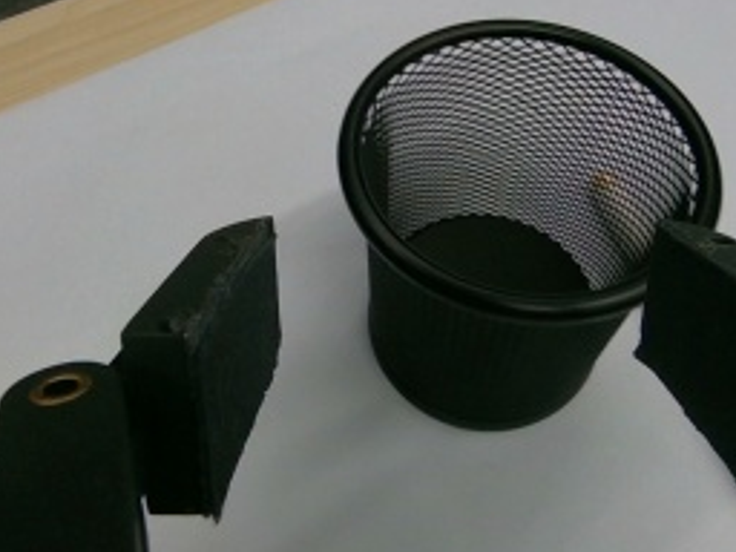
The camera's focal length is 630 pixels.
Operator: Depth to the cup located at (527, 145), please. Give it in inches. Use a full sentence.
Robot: The cup located at (527, 145) lies at roughly 8.3 inches from the camera.
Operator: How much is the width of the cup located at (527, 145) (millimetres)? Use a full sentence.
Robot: The cup located at (527, 145) is approximately 82 millimetres in width.
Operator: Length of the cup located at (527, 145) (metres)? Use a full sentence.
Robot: Along its longest axis, the cup located at (527, 145) measures 0.118 metres.
